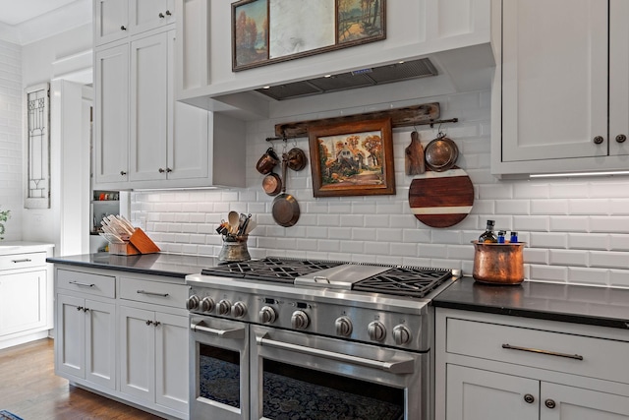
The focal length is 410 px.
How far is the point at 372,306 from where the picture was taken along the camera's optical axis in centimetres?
166

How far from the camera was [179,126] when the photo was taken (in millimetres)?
2775

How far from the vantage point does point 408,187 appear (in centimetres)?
232

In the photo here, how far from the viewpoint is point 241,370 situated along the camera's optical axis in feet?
6.66

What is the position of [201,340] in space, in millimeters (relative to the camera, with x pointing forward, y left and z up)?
(2156, 590, -685)

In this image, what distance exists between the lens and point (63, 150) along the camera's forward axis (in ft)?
13.5

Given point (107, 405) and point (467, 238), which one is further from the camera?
point (107, 405)

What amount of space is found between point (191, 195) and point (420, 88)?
72.5 inches

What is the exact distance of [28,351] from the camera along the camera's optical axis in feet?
12.5

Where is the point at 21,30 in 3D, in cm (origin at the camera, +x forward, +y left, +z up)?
(425, 303, 186)

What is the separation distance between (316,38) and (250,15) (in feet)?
1.59

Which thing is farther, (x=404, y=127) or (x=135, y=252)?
(x=135, y=252)

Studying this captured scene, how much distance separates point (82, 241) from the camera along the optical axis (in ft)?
14.5

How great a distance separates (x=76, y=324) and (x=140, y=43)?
79.1 inches

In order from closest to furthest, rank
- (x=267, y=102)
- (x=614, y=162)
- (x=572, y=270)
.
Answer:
1. (x=614, y=162)
2. (x=572, y=270)
3. (x=267, y=102)

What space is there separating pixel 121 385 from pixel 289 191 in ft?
5.34

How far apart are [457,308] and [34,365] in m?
3.60

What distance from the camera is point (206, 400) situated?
2.16 metres

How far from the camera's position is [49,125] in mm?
4168

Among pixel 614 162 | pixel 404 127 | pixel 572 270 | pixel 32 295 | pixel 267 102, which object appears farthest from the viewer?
pixel 32 295

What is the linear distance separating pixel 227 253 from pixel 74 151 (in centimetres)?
261

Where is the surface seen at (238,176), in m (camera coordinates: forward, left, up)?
(2.83, 0.52, 0.23)

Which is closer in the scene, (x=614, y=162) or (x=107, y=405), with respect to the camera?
(x=614, y=162)
